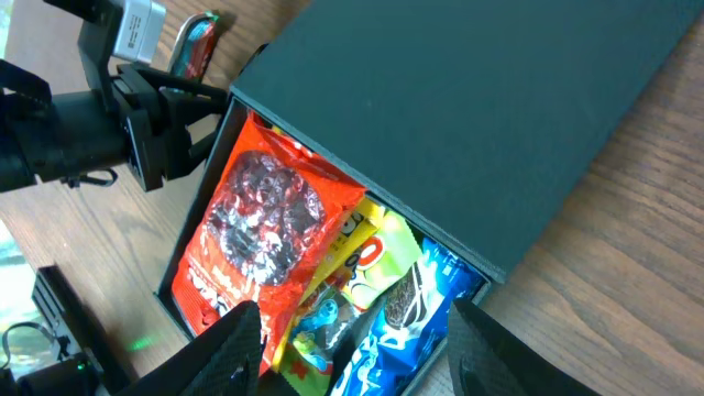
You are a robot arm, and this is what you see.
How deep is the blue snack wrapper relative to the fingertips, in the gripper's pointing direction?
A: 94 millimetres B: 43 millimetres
A
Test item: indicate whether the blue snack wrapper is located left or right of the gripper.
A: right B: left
A
